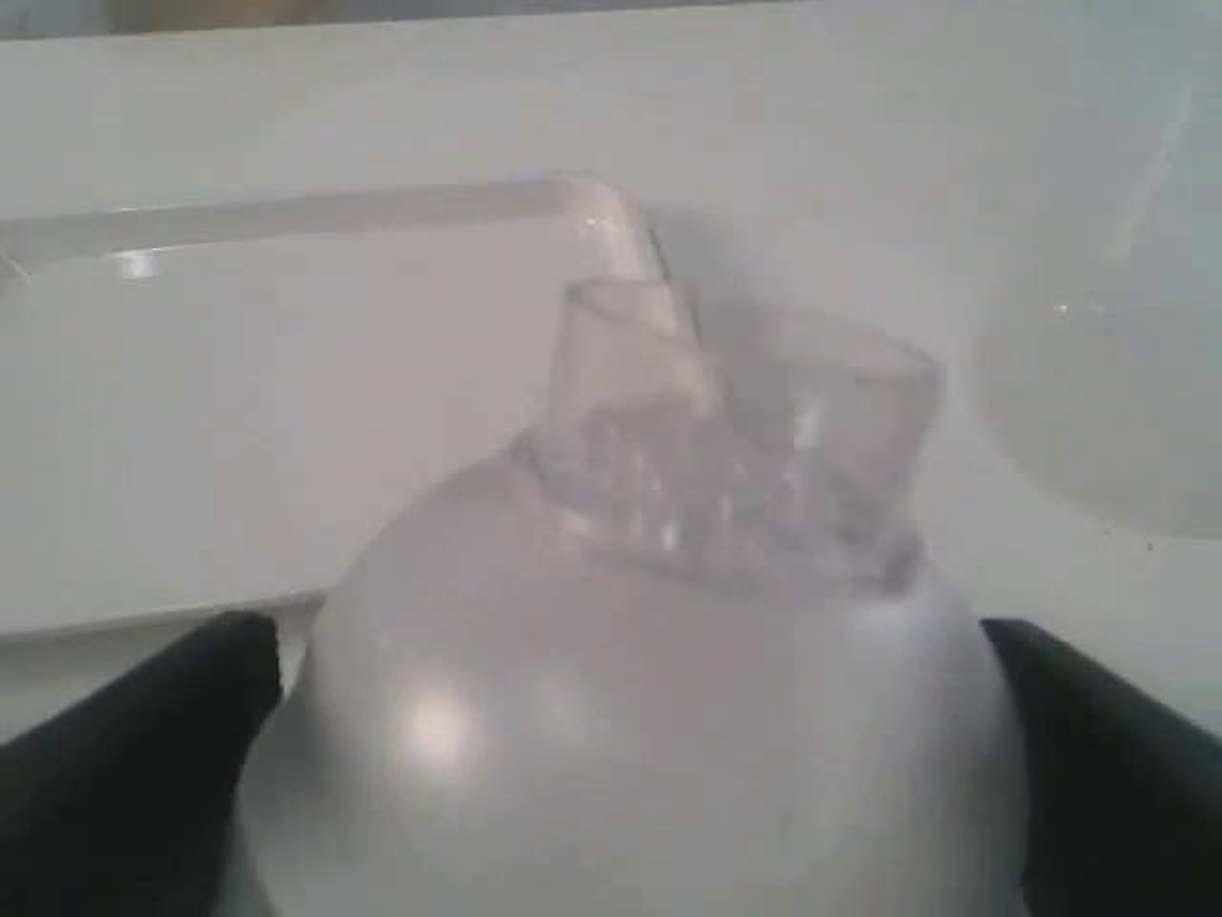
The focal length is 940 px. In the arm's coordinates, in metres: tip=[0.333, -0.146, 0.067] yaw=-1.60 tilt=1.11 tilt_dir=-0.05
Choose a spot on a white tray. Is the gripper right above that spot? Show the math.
White tray: at (193, 423)
Where the gripper would land: (603, 863)
Offset right in the picture ≈ -0.114 m
Offset up in the picture ≈ 0.120 m
Picture right, in the arm's axes = (cos(yaw), sin(yaw)) = (cos(-1.60), sin(-1.60)) = (-0.029, -1.000)
Picture up, in the arm's axes = (-sin(yaw), cos(yaw)) = (1.000, -0.029)
Move = offset right × picture right + offset up × picture up = -0.114 × (-0.029, -1.000) + 0.120 × (1.000, -0.029) = (0.123, 0.111) m
New position = tip + move = (0.333, -0.146) + (0.123, 0.111) = (0.456, -0.035) m
Length of the move = √(0.123² + 0.111²) = 0.166 m
Lined up (within 0.02 m)? 0.166 ≥ 0.02, so no
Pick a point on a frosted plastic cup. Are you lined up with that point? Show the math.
Frosted plastic cup: at (1117, 344)
Where the gripper would land: (603, 863)
Offset right in the picture ≈ 0.157 m
Offset up in the picture ≈ 0.154 m
Picture right, in the arm's axes = (cos(yaw), sin(yaw)) = (cos(-1.60), sin(-1.60)) = (-0.029, -1.000)
Picture up, in the arm's axes = (-sin(yaw), cos(yaw)) = (1.000, -0.029)
Move = offset right × picture right + offset up × picture up = 0.157 × (-0.029, -1.000) + 0.154 × (1.000, -0.029) = (0.149, -0.161) m
New position = tip + move = (0.333, -0.146) + (0.149, -0.161) = (0.482, -0.307) m
Length of the move = √(0.149² + (-0.161)²) = 0.219 m
Lined up (within 0.02 m)? 0.219 ≥ 0.02, so no
